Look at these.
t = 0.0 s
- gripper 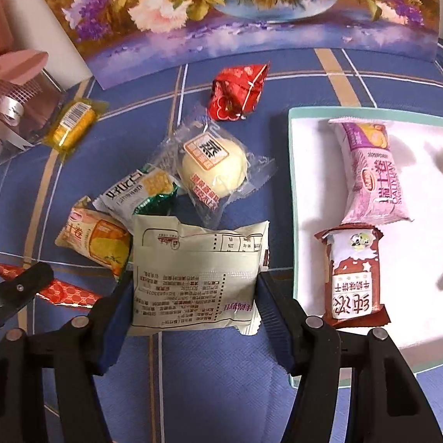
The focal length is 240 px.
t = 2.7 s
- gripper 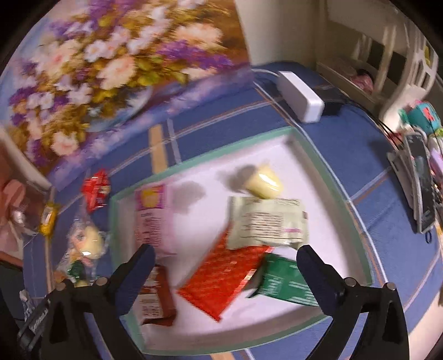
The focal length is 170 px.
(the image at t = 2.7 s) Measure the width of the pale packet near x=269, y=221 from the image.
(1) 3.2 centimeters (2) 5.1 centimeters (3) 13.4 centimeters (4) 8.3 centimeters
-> (2) 5.1 centimeters
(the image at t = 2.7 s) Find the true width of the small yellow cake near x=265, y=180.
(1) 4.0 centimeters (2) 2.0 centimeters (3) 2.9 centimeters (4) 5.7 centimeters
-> (1) 4.0 centimeters
